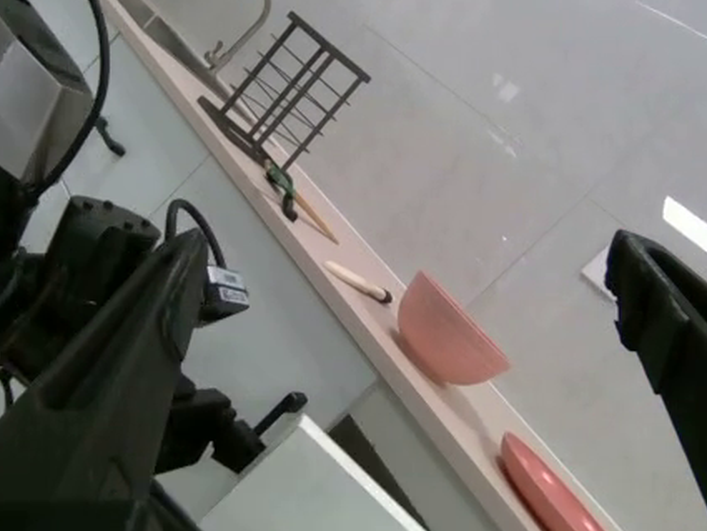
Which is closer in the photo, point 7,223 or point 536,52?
point 7,223

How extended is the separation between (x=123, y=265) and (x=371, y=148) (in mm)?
1131

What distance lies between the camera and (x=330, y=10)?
64.25 inches

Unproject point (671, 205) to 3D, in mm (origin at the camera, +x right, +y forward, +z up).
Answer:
(613, 1021, 115)

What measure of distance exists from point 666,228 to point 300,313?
0.787 meters

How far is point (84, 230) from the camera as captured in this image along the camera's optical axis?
1.065ft

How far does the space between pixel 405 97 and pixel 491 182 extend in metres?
0.359

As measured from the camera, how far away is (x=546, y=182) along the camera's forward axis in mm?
1153

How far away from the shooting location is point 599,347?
3.294ft

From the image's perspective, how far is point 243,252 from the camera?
2.177 ft

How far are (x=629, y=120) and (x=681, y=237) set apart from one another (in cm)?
27.6

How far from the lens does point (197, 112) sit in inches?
30.97

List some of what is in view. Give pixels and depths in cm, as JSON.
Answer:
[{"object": "bowl", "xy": [451, 342], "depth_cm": 55.6}]

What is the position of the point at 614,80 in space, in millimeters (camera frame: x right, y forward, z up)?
(567, 1151, 401)

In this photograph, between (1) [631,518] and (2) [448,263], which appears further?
(2) [448,263]

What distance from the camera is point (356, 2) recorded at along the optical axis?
159.0 centimetres

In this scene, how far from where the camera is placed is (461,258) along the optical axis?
46.93 inches

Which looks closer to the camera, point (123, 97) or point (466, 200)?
point (123, 97)
